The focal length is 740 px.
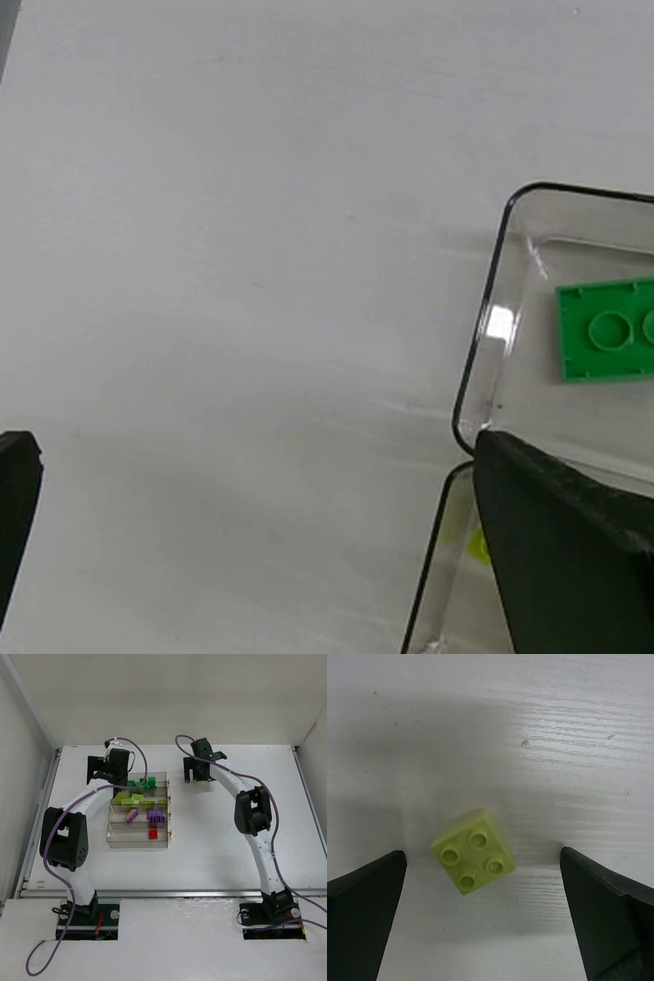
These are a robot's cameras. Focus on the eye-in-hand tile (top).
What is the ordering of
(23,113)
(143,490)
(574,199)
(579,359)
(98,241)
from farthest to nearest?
1. (23,113)
2. (98,241)
3. (143,490)
4. (579,359)
5. (574,199)

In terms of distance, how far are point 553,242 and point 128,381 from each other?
18.1cm

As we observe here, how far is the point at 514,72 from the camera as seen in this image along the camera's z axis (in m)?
0.27

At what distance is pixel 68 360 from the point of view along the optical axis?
12.93 inches

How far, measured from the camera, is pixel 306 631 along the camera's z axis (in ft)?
0.90

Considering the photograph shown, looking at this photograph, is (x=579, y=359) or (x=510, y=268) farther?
(x=510, y=268)

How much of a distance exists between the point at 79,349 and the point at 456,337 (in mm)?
170

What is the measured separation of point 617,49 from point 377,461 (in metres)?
0.17

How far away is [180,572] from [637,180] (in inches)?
8.88

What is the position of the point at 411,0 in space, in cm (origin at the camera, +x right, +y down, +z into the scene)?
(3.2, -12.4, 28.9)

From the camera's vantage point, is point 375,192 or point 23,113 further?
point 23,113

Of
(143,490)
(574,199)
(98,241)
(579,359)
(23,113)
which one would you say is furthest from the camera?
(23,113)

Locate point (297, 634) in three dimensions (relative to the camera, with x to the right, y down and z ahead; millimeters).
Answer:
(-11, 118, 274)

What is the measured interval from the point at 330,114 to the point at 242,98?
0.137 feet

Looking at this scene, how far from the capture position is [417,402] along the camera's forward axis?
0.882ft

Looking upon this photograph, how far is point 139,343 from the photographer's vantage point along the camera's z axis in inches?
12.40

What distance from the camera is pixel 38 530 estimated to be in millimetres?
324

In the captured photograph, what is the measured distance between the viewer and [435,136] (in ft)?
0.91

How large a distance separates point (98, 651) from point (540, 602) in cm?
25.3

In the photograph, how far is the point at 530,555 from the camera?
0.384ft

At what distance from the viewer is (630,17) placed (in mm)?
259

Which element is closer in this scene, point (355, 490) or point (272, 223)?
point (355, 490)

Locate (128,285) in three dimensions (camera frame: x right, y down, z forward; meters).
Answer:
(-0.088, -0.018, 0.321)
